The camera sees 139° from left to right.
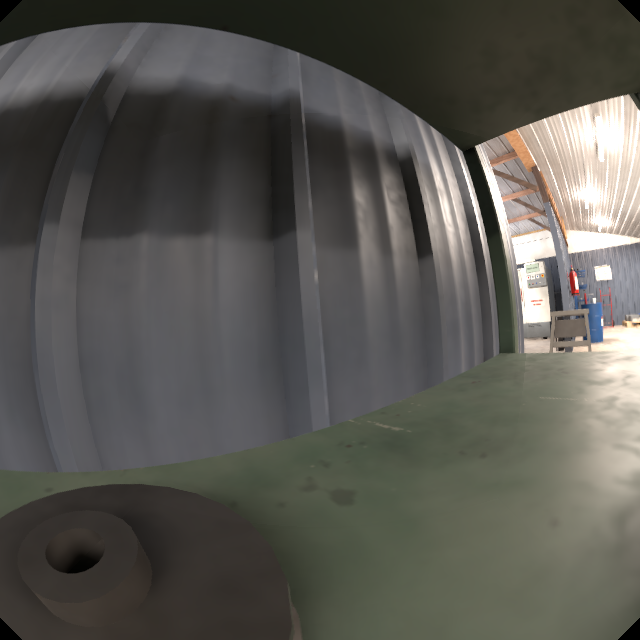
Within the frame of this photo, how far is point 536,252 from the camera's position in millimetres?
6447

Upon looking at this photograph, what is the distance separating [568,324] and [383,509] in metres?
4.362

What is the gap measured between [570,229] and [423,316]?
31.105 feet

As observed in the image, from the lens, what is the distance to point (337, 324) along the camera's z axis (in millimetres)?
279

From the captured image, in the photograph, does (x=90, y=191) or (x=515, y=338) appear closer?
(x=90, y=191)

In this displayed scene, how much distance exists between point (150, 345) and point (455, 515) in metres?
0.217

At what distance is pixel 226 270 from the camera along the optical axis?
0.715ft

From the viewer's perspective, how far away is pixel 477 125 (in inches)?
11.47

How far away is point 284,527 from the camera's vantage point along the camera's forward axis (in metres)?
0.072

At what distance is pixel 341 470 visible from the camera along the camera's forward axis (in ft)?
0.368

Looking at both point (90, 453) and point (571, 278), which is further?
point (571, 278)

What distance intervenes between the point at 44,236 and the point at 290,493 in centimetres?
24.2

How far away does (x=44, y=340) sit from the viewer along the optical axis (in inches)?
4.53

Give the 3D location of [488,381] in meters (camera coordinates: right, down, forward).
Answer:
(0.170, 0.062, 0.223)

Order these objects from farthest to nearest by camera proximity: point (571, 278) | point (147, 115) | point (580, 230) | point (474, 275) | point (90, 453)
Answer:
point (580, 230), point (571, 278), point (474, 275), point (147, 115), point (90, 453)

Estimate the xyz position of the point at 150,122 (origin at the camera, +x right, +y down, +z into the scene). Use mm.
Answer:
(-171, -199, 173)

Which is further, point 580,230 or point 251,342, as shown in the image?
point 580,230

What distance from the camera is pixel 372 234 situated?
0.319 meters

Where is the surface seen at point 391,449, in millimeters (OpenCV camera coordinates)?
(39, 70, 128)

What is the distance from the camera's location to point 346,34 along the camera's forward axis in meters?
0.159

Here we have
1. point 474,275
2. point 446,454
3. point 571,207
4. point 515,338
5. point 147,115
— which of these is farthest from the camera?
point 571,207

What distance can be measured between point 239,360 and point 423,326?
0.265 metres
